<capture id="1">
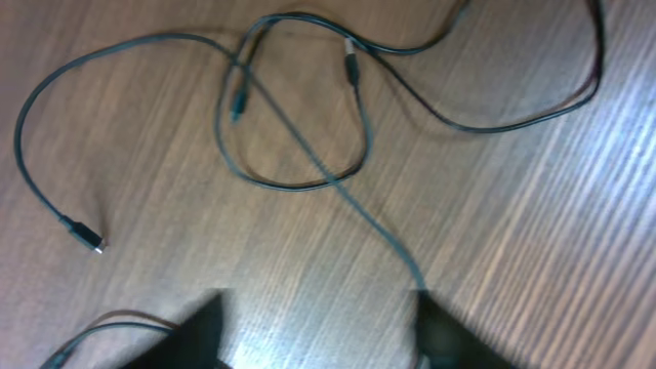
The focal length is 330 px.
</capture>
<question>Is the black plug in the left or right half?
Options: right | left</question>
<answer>left</answer>
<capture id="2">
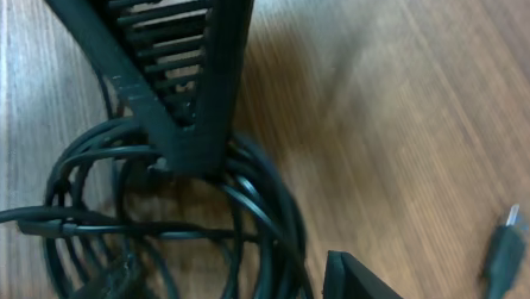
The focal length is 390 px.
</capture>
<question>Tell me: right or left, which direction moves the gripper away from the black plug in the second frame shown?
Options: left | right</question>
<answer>left</answer>
